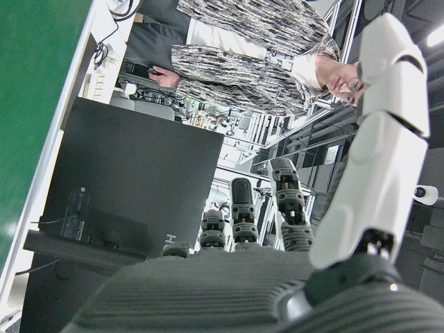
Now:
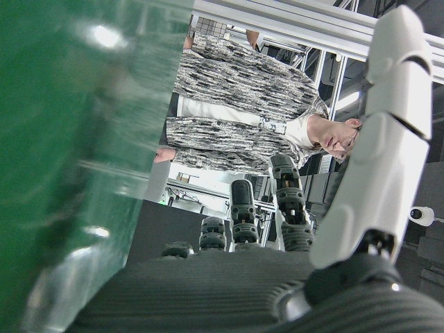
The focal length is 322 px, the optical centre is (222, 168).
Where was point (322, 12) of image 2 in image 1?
out of view
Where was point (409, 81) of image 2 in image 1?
moved
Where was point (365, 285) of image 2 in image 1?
on the gripper
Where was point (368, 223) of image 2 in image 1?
moved
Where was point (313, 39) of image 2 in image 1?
out of view
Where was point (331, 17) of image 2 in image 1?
out of view
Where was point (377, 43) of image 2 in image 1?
moved
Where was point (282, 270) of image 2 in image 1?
on the gripper
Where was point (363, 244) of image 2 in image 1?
on the gripper
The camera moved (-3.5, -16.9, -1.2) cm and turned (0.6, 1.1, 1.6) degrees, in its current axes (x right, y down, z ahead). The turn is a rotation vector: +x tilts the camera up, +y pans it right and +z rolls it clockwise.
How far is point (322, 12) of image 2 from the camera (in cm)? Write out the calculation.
Same point in image 1: out of view, so can't triangulate
Estimated depth ≈ 58.1 cm
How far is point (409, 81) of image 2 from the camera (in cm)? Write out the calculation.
Same point in image 1: it moved, so can't triangulate
Estimated depth ≈ 9.0 cm
